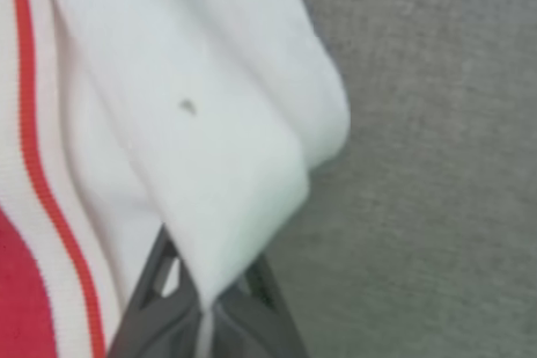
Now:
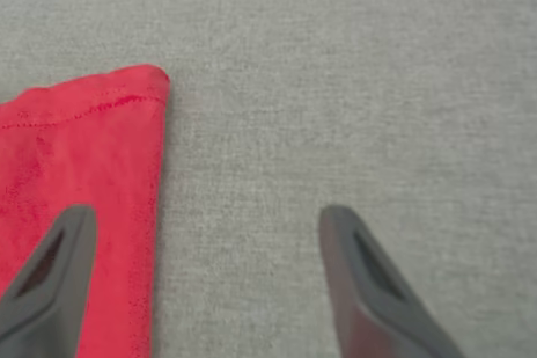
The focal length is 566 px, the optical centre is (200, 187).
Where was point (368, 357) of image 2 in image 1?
on the gripper
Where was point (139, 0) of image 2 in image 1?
out of view
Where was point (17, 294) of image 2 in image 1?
on the gripper
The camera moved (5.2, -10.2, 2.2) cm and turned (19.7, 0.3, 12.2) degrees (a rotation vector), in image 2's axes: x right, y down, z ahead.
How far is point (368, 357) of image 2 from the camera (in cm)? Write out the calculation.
In image 1: it moves with the camera, so can't triangulate
Depth ≈ 8.2 cm
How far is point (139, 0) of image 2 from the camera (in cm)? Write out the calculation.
In image 1: out of view, so can't triangulate
Depth ≈ 26.0 cm
